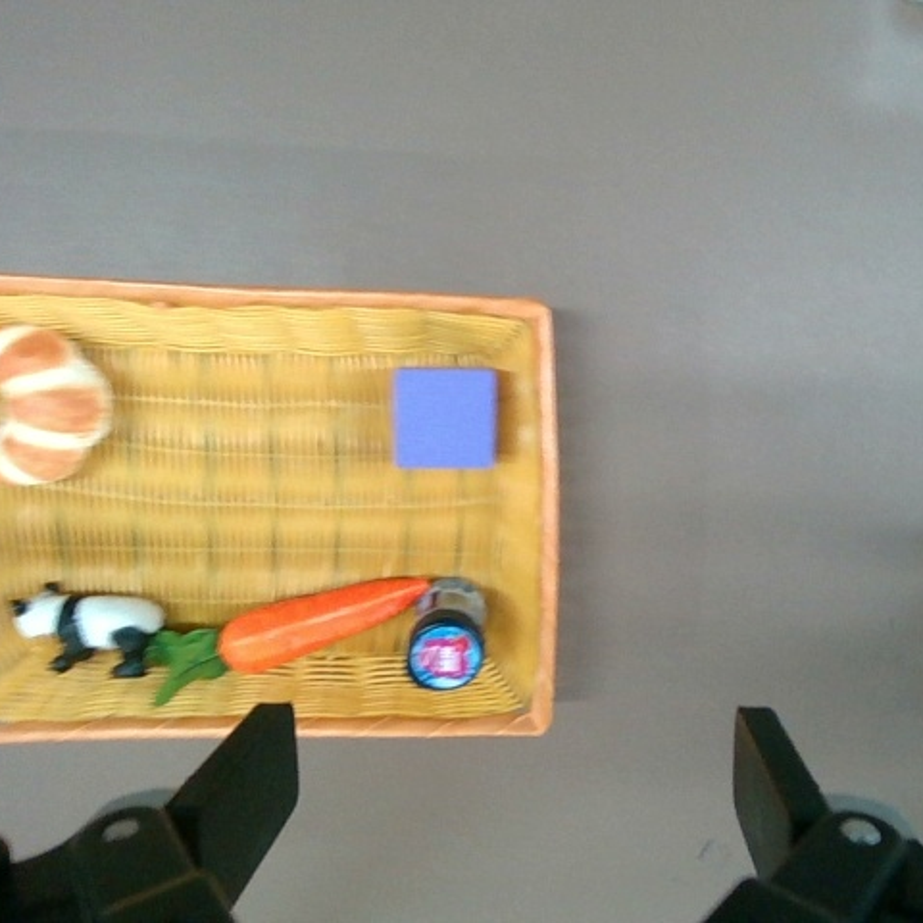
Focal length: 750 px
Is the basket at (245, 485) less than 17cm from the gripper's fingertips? no
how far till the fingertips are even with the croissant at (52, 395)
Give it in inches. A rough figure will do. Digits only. 11
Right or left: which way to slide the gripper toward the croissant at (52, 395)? left
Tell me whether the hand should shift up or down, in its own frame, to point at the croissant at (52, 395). up
